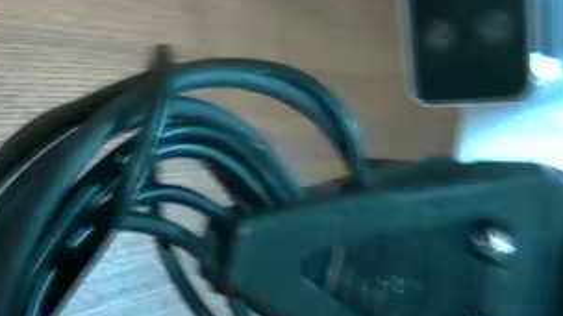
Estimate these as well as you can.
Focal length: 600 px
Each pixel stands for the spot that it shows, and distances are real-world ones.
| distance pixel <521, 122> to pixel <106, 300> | 21.1 centimetres. |
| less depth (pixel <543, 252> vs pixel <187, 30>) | Pixel <543, 252>. |
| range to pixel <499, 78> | 17.2 centimetres. |
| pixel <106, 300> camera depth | 29.3 centimetres. |
